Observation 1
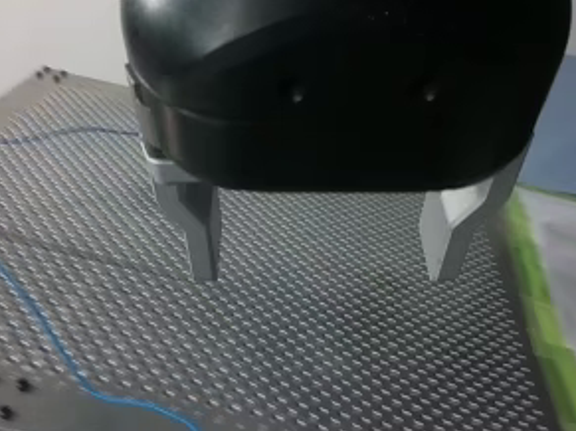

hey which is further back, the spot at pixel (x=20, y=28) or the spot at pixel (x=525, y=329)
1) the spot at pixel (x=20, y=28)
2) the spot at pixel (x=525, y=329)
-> 1
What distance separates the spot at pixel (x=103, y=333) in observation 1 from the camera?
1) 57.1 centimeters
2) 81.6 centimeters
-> 1
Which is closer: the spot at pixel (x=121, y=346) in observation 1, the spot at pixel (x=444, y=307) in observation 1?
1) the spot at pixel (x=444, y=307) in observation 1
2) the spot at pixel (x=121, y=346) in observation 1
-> 2
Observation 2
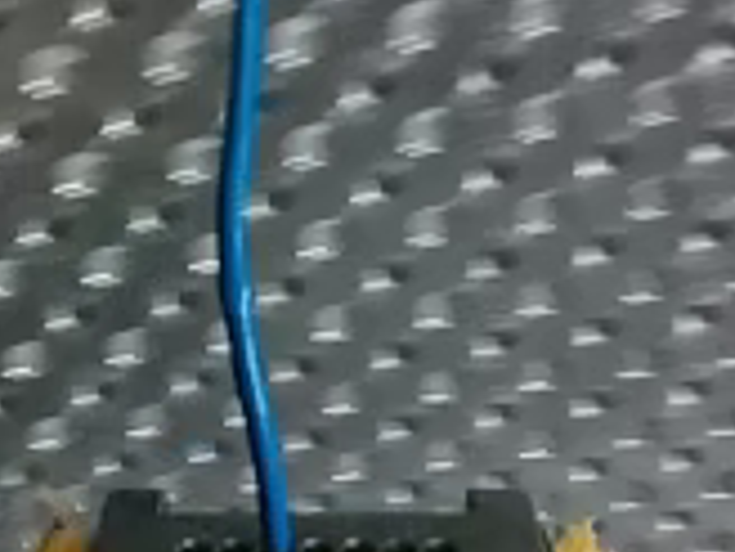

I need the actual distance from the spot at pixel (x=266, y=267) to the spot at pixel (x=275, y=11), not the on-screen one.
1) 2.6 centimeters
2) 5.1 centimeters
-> 2
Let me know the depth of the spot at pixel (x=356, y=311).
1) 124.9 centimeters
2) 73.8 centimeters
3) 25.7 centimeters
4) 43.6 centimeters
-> 3
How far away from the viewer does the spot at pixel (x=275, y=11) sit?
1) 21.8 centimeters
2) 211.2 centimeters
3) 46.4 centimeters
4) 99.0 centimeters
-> 1
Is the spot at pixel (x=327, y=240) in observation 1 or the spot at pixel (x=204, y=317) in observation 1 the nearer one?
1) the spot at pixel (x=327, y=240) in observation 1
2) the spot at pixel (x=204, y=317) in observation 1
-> 2
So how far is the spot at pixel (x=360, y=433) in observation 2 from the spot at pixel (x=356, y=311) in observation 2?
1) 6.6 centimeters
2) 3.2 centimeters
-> 2
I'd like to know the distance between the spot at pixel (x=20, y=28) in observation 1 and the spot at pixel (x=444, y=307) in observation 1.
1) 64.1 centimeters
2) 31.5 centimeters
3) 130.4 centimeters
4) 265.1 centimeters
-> 3
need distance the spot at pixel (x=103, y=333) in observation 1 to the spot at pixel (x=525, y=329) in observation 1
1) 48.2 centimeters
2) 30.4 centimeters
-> 1
